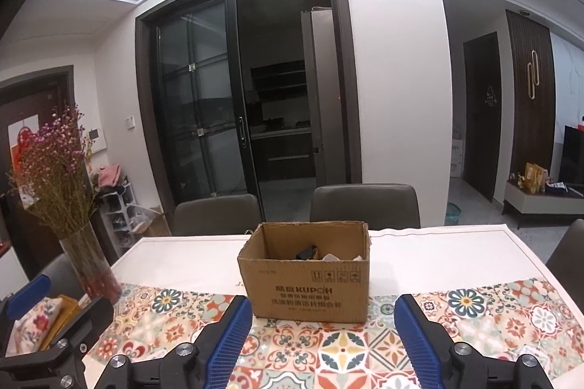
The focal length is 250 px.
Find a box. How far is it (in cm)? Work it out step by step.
Position in the image: (283, 286)
Edges: (239, 270), (369, 272)
Apparent size = sqrt((369 - 239)^2 + (272 - 270)^2) = 130 px
Physical size: about 22.8 cm
Distance = focal length * physical size / apparent size = 250 * 22.8 / 130 = 43.8 cm
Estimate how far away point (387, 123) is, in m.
1.362
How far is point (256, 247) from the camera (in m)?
0.515
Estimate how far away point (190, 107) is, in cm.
146.3
